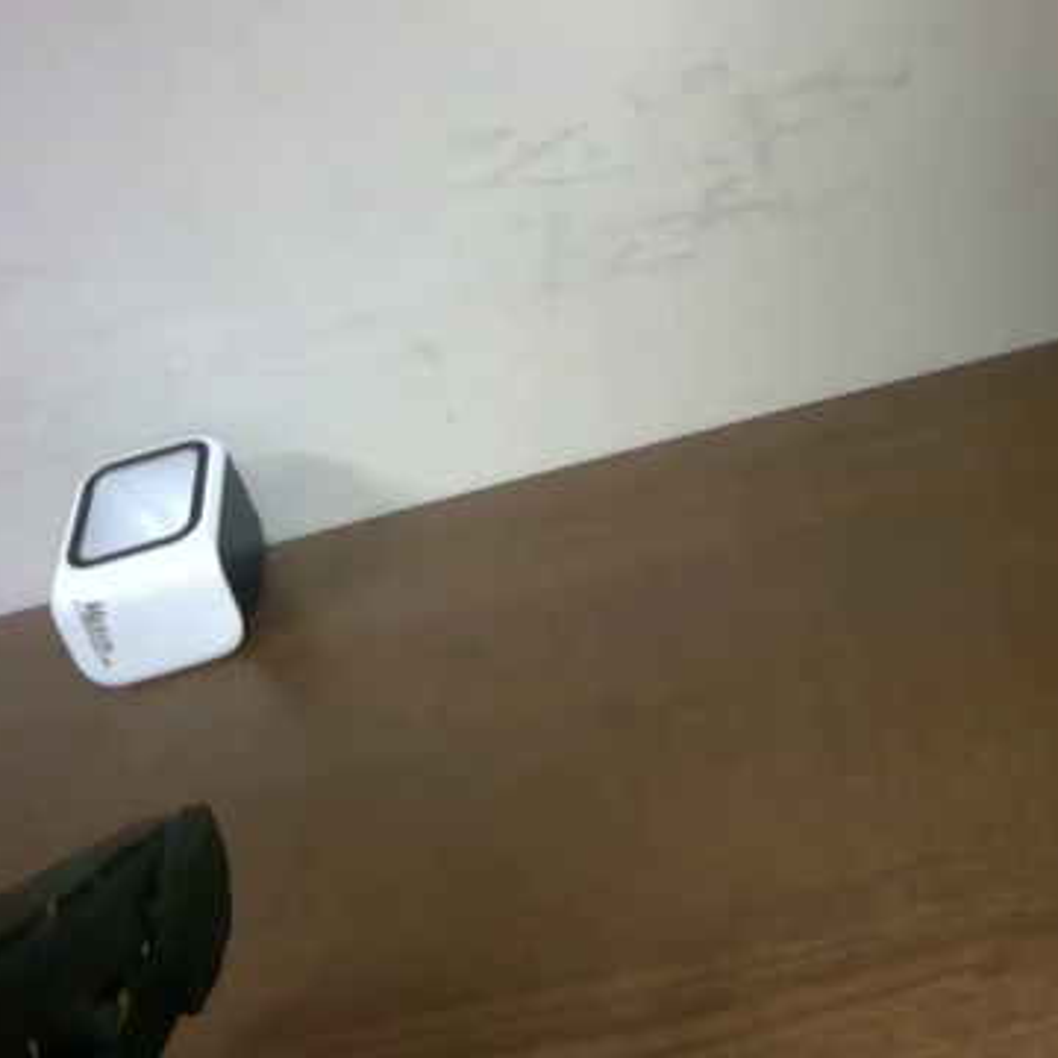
### Let's figure out how wide the small white box is.
0.115 metres

